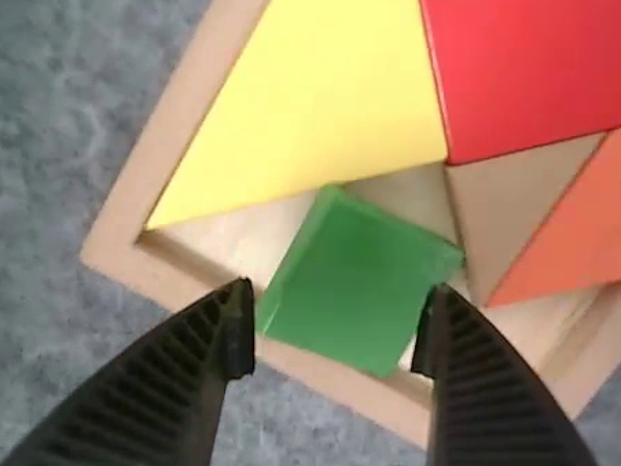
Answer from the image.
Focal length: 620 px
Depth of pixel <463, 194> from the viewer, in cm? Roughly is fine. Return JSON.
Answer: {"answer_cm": 14}
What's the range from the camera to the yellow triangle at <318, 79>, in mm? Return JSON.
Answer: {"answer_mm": 134}
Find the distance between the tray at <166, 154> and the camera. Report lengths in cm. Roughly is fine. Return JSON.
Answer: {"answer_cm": 14}
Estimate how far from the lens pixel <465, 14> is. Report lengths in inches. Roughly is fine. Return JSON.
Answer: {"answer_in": 5}
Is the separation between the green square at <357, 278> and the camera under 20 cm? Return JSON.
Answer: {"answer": true}
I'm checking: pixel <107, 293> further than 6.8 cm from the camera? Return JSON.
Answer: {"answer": true}
